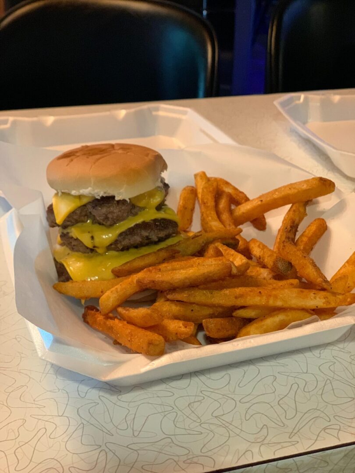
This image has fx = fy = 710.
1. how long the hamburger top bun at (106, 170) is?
98mm
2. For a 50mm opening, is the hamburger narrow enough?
No
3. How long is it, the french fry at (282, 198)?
89mm
